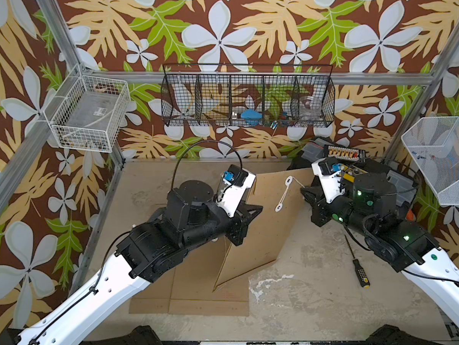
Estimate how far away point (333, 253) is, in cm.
95.9
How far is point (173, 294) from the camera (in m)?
0.864
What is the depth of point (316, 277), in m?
0.903
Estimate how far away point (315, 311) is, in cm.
84.0
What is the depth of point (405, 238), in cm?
47.7
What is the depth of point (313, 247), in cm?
97.1
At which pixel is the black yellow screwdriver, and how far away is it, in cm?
(362, 276), 88.2 cm
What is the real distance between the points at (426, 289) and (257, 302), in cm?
50.2
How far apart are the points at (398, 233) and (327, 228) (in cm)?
53.9
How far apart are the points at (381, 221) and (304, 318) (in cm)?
46.5
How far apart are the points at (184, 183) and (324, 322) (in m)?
0.641
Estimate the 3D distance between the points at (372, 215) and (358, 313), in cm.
48.2
